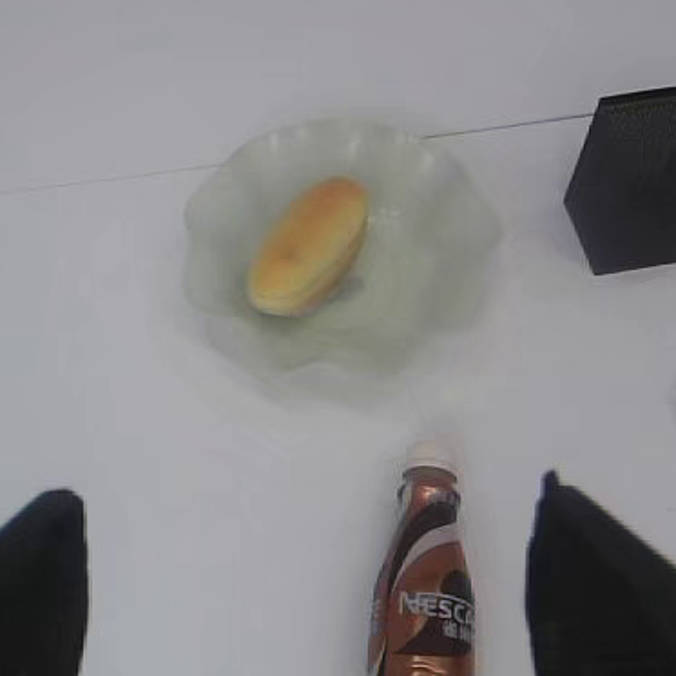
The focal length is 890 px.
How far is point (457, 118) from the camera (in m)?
0.73
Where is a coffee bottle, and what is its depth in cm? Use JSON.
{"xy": [421, 658], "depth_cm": 46.6}
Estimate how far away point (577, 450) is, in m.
0.58
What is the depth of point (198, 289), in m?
0.60
